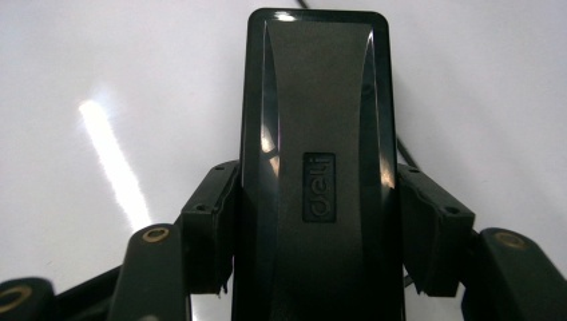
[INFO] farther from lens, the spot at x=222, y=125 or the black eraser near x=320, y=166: the spot at x=222, y=125
